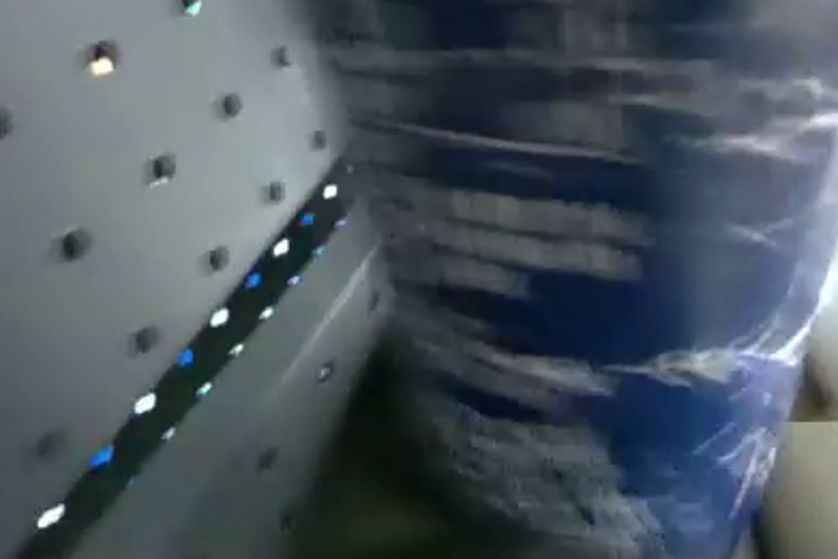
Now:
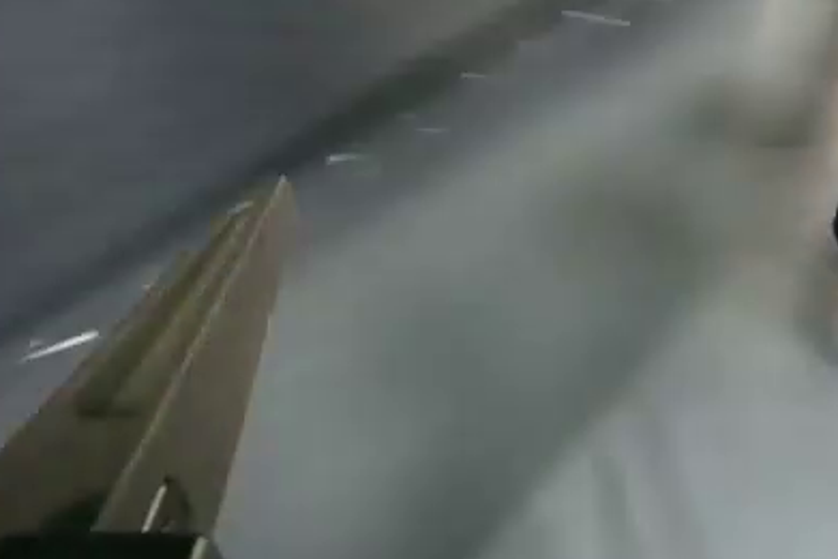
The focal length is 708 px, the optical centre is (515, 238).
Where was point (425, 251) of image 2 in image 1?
out of view
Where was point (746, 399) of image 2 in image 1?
out of view
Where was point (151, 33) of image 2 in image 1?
out of view
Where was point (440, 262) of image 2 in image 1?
out of view
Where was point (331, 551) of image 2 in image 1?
out of view
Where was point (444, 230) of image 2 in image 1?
out of view
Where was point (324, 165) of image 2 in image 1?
out of view
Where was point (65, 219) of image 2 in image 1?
out of view
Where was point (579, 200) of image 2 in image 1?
out of view
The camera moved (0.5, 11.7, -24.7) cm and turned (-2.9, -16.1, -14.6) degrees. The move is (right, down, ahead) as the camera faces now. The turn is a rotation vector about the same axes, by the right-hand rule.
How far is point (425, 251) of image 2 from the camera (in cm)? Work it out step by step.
Same point in image 1: out of view, so can't triangulate
Depth ≈ 37.0 cm
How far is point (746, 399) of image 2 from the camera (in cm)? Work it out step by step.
Same point in image 1: out of view, so can't triangulate
Depth ≈ 28.6 cm
